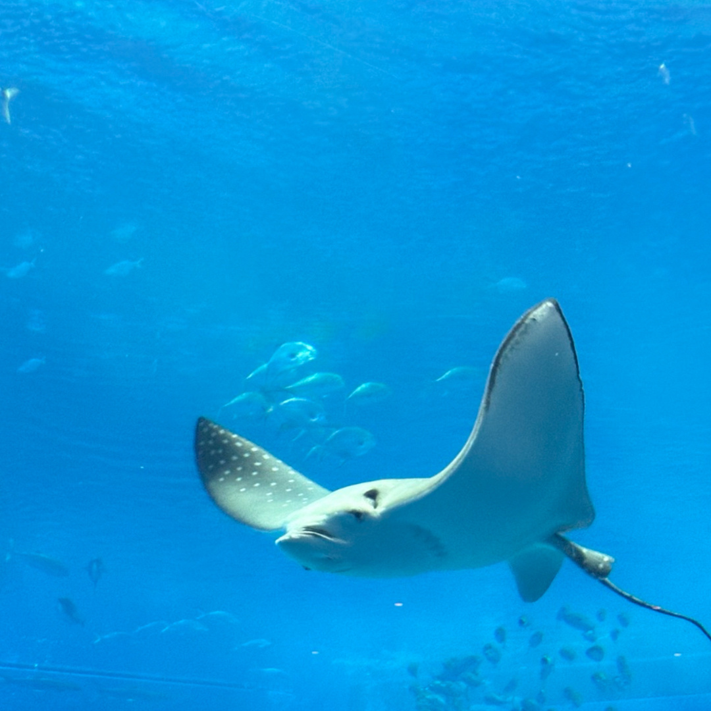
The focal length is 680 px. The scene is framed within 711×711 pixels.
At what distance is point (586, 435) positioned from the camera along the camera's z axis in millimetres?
14172

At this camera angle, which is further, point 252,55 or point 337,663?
point 337,663

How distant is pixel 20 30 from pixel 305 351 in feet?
16.7

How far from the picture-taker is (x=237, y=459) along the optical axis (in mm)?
4031

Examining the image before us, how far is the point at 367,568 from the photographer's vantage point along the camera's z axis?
10.3ft

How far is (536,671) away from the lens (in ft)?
103

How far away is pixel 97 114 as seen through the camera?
834cm

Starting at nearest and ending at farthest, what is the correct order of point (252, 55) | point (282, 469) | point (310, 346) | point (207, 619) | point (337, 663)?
point (282, 469)
point (252, 55)
point (310, 346)
point (207, 619)
point (337, 663)

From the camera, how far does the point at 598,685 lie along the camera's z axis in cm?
1492

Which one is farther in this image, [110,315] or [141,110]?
[110,315]

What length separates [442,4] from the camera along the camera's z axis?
7250 mm

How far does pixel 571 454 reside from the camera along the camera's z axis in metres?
2.92

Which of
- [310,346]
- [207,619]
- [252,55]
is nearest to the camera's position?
[252,55]

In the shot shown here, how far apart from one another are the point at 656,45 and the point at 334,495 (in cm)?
693

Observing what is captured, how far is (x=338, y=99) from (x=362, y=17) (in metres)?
1.04

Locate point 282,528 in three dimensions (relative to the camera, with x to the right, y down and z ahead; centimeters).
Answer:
(-34, 80, 317)

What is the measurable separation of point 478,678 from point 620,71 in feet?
42.9

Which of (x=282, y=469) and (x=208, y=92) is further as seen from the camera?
(x=208, y=92)

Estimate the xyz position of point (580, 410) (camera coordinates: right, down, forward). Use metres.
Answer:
(0.88, 0.22, 2.68)

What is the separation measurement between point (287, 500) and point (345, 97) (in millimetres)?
5873

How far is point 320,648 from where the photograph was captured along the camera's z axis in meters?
38.5

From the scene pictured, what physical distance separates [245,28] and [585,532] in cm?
1675

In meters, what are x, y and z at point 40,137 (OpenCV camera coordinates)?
(-3.95, -2.73, 8.56)
